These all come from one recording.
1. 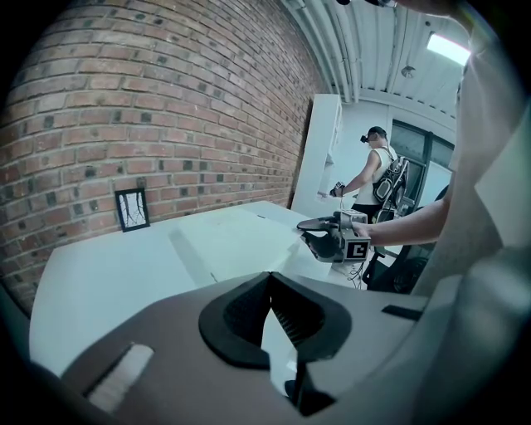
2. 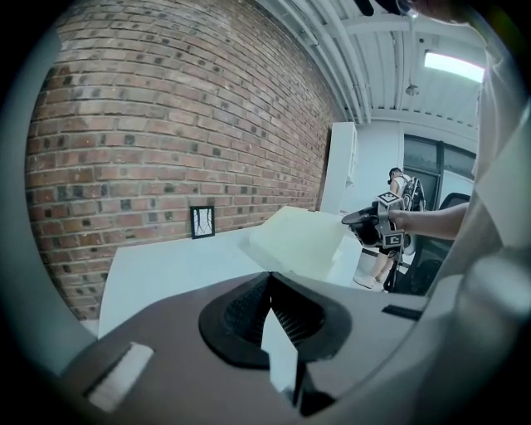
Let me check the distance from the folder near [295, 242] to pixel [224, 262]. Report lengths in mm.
262 mm.
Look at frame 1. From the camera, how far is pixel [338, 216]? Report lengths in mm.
313 mm.
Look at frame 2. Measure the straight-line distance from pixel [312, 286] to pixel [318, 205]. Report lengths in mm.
1704 mm.
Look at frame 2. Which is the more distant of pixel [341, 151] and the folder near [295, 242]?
Pixel [341, 151].
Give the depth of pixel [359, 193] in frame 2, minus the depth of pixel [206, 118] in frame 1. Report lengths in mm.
1714 mm.
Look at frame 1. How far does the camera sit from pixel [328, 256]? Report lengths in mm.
284 mm.
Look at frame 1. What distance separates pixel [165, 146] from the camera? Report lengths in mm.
376 mm.
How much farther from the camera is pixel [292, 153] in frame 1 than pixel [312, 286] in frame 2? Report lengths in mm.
1130 mm.
